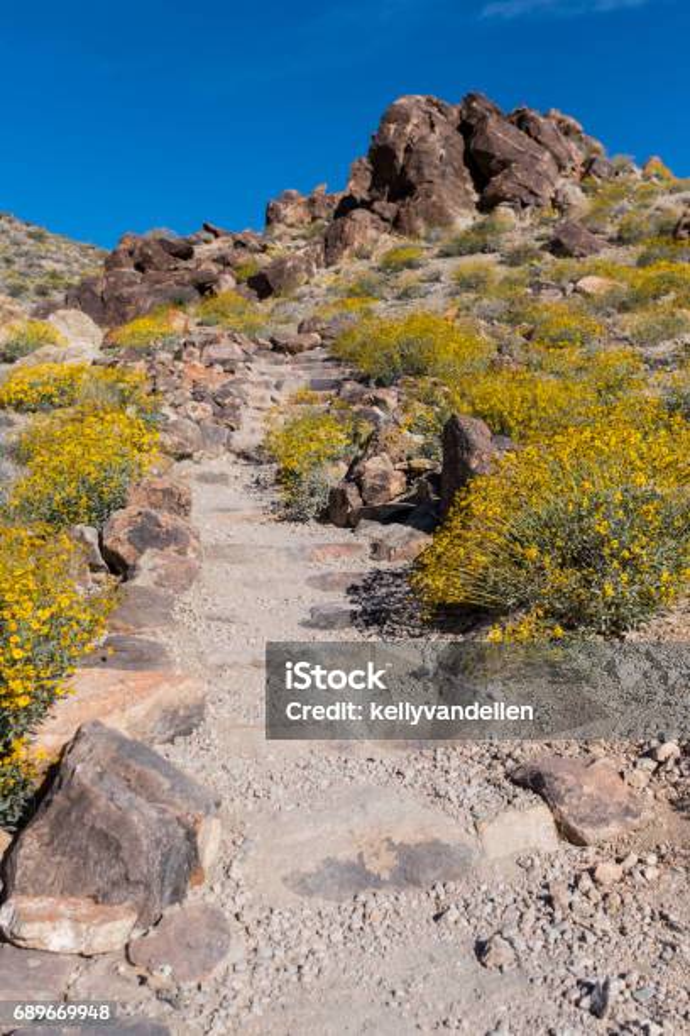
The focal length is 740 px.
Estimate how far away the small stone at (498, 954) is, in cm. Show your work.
Endpoints: (475, 952), (515, 952)
Real size ≈ 17.1 cm
Size in pixels = 515 − 475 = 40 px
Depth = focal length × real size / size in pixels = 740 × 17.1 / 40 = 316.4 cm
